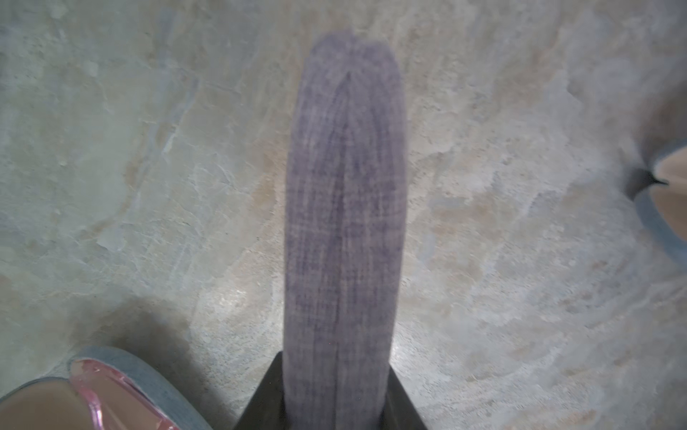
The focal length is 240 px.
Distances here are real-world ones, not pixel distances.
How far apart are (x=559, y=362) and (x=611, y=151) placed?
0.526 feet

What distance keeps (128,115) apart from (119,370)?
5.26 inches

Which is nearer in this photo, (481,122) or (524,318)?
(481,122)

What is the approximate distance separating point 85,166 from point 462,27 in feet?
0.730

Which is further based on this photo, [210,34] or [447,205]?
[447,205]

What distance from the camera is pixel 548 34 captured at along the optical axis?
0.441 ft

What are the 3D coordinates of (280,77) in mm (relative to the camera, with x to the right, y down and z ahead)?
(-30, -75, 131)

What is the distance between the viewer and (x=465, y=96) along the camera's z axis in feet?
0.461

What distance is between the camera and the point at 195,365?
0.176 m

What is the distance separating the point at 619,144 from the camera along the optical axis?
0.154 metres

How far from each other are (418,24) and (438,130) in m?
0.053

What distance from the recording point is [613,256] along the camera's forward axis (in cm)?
17.7

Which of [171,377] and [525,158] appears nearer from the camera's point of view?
[525,158]

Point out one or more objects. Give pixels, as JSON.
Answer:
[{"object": "closed purple-grey fabric glasses case", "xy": [344, 223]}]

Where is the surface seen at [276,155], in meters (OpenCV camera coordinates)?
(-0.035, -0.038, 0.142)

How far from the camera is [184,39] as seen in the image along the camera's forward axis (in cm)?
12.4

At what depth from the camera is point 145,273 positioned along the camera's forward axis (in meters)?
0.155

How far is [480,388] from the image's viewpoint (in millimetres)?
204
